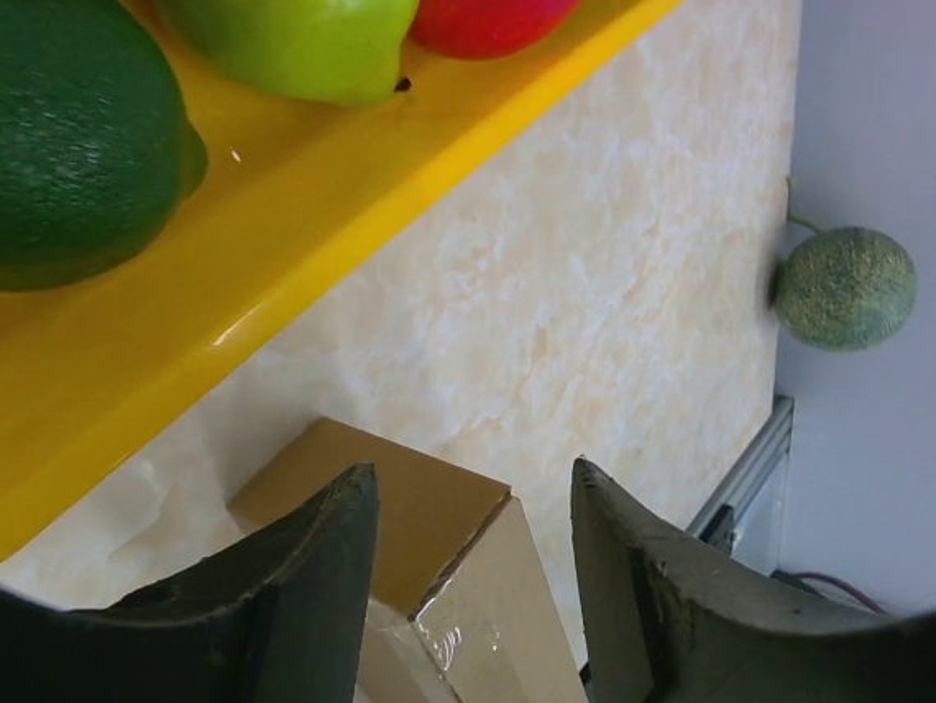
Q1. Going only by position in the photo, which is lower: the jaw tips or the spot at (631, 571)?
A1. the spot at (631, 571)

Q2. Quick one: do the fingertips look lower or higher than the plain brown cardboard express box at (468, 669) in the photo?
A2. higher

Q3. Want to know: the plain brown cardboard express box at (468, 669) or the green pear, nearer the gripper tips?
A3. plain brown cardboard express box

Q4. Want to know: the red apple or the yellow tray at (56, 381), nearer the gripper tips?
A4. yellow tray

